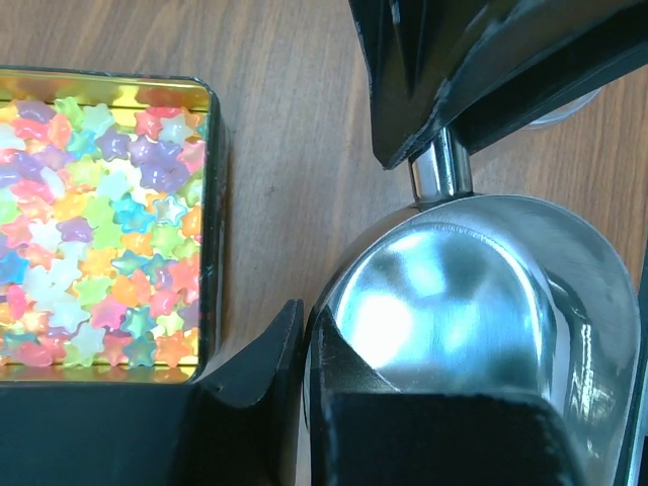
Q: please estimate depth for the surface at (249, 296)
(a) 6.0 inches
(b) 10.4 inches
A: (b)
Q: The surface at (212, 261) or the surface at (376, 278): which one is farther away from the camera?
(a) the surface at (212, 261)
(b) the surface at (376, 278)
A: (a)
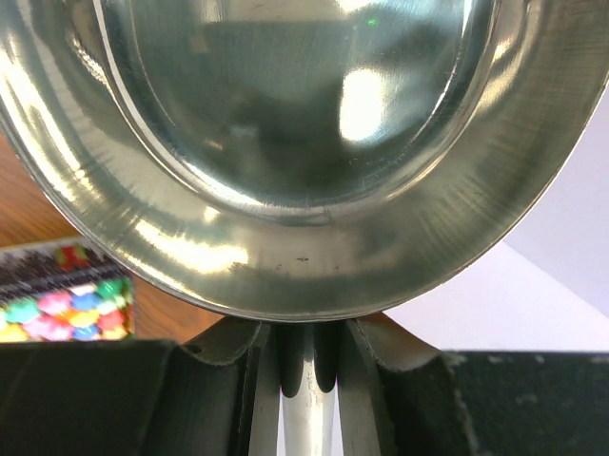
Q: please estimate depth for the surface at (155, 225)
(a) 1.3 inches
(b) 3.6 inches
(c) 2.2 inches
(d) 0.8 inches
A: (b)
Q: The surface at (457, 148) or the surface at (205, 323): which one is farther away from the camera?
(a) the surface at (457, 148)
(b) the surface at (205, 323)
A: (b)
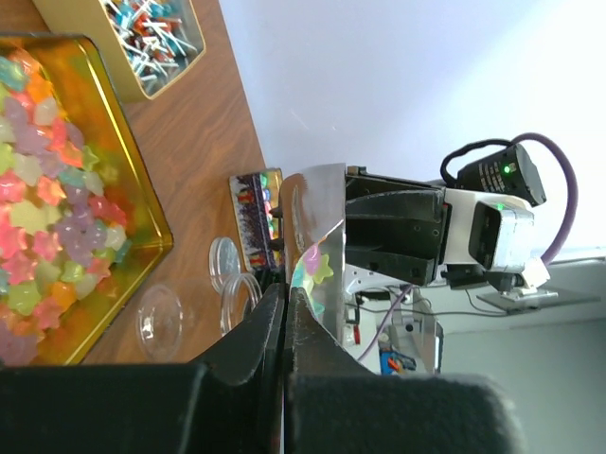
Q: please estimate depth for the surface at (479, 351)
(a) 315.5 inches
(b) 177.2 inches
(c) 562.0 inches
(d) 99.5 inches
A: (d)
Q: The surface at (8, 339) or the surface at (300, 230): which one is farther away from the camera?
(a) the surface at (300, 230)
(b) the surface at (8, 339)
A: (b)
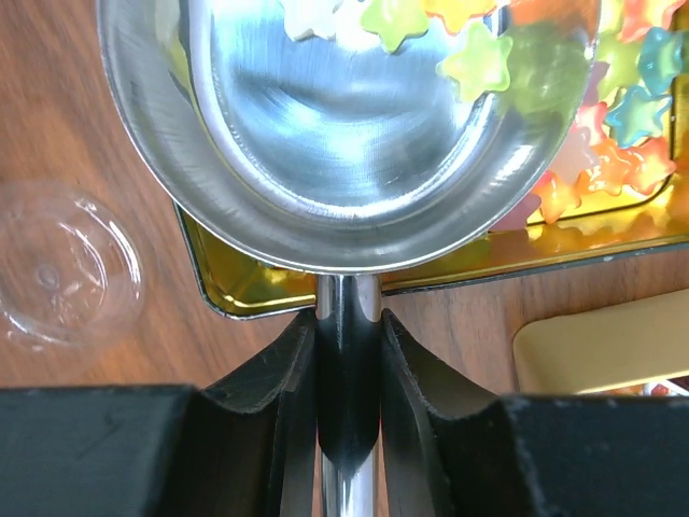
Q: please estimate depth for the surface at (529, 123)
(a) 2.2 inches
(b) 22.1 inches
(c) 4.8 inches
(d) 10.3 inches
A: (c)
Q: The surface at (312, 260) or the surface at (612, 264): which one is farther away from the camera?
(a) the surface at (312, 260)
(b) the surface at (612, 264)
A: (b)
